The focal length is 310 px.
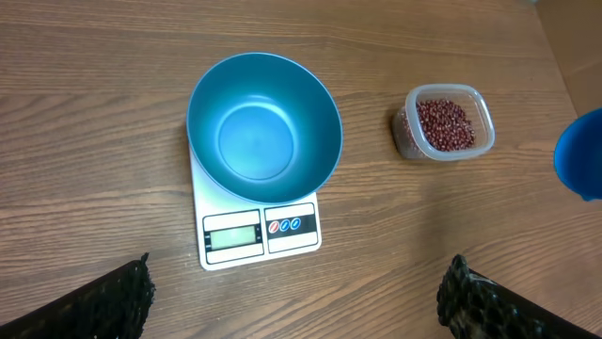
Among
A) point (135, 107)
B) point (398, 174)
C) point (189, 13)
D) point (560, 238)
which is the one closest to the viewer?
point (135, 107)

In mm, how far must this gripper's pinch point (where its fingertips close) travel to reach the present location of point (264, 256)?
286

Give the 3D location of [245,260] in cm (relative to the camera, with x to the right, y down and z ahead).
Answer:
(-6.7, 10.6, 36.0)

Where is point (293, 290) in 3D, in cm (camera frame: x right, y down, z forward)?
(-1.1, 15.2, 38.6)

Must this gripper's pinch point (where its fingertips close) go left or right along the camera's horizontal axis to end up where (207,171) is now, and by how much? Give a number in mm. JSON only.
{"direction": "left", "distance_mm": 88}

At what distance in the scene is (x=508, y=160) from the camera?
0.595 metres

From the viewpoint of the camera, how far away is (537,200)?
0.599 meters

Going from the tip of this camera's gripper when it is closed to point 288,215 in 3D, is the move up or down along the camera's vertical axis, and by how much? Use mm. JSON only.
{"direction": "down", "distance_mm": 23}

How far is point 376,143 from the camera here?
1.603ft

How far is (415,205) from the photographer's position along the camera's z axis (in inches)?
19.15

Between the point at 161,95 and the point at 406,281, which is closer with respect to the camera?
the point at 161,95

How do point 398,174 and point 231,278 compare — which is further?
point 398,174

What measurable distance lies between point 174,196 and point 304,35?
31.8 cm

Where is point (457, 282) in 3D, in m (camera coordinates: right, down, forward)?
(0.046, 0.033, 0.091)

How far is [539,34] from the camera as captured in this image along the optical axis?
0.752 m

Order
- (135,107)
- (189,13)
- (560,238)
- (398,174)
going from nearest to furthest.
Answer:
(135,107) → (189,13) → (398,174) → (560,238)

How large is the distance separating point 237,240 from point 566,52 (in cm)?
88.6

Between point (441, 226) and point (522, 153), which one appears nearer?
point (441, 226)

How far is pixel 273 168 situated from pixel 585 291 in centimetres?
66.1

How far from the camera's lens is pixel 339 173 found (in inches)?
17.71

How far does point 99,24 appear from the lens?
0.378 meters

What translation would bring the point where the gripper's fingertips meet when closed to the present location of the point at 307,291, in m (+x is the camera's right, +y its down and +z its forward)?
(0.007, 0.122, 0.296)

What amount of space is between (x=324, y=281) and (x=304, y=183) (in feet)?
0.478

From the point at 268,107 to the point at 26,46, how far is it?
0.280 meters

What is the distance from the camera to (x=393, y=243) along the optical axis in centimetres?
45.6

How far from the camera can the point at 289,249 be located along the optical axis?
38.2 cm

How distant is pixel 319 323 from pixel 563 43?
86.6 centimetres
